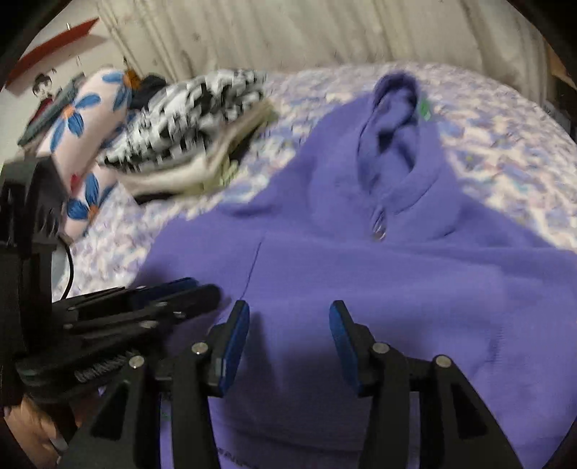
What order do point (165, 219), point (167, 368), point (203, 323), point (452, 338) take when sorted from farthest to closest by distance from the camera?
point (165, 219) > point (203, 323) > point (452, 338) > point (167, 368)

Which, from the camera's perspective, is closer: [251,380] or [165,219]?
[251,380]

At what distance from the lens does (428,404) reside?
0.05 m

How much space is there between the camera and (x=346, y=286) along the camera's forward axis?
0.487 feet

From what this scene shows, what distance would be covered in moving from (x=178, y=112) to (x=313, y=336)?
32.1cm

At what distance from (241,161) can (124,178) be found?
25.2 cm

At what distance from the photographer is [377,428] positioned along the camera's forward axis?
4.0 centimetres

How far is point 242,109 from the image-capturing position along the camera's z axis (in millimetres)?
325

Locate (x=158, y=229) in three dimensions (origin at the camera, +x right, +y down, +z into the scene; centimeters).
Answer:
(-21.3, -3.0, 31.7)

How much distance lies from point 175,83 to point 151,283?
127.6 cm

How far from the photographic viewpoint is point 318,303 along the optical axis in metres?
0.15

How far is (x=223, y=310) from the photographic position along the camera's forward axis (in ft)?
0.56

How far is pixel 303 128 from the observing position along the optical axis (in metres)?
0.35

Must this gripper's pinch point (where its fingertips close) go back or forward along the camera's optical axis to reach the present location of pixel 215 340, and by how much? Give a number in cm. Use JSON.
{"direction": "back", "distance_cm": 4.5}

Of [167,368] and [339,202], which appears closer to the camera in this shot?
[167,368]

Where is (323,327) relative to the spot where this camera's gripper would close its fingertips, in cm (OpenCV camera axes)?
(2.2, 1.6, 0.9)

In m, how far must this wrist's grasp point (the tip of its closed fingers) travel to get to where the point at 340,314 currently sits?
0.03

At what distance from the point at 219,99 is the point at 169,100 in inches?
6.74

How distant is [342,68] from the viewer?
646 mm

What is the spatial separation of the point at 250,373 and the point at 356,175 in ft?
0.66

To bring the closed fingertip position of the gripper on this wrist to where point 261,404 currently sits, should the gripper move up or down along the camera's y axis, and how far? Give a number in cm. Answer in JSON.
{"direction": "down", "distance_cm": 6.3}

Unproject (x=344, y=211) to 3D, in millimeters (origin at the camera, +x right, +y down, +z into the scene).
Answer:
(52, -34, 200)

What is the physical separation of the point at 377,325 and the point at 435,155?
0.18 meters

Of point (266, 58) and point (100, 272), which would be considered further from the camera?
point (266, 58)

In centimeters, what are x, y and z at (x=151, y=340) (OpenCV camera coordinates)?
(-6.8, 4.6, 8.8)

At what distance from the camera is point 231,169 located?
34.0 cm

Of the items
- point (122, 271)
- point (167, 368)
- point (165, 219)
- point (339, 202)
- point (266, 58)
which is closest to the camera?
point (167, 368)
